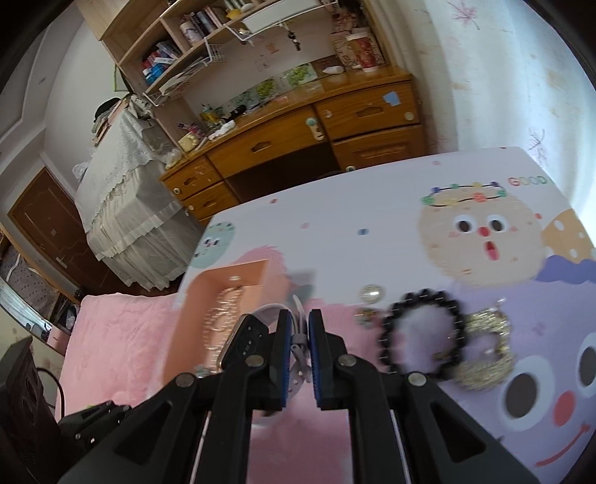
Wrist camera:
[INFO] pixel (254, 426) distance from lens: 0.183 metres
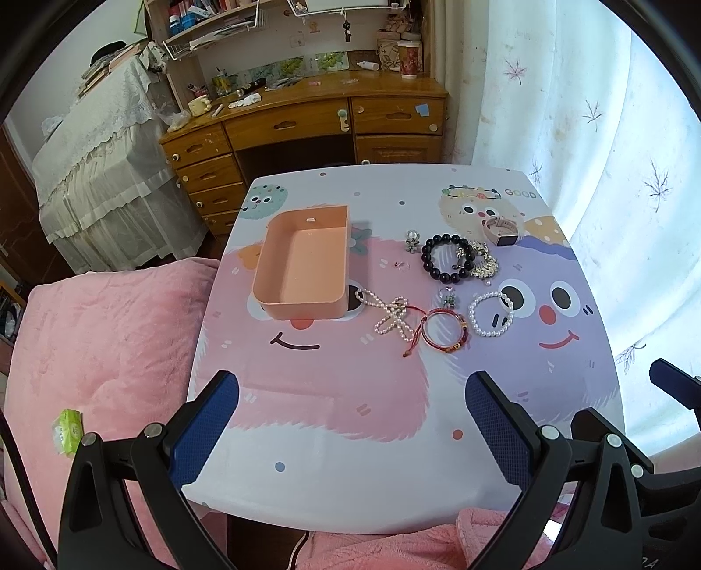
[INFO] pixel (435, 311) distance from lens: 0.354 metres
